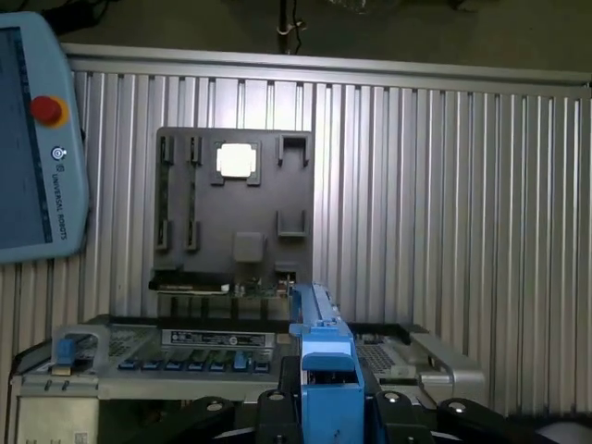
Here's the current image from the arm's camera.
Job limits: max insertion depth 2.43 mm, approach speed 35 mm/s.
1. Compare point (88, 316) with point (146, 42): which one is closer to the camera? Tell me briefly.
Point (88, 316) sits closer.
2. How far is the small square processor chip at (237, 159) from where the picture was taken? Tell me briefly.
Roughly 0.461 meters from the viewpoint.
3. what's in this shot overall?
A robot's wrist view of a slatted metal table with a dark fixture tray holding computer parts, an open server-like chassis in front, a blue gripper part and a teach pendant at the left.
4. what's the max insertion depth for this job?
The max insertion depth is 2.43 mm.
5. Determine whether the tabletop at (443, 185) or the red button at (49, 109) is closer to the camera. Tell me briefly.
Should be the red button.
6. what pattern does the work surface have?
Parallel ridges and grooves
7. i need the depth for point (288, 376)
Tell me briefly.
Approximately 0.114 meters.
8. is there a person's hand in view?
No, none visible.
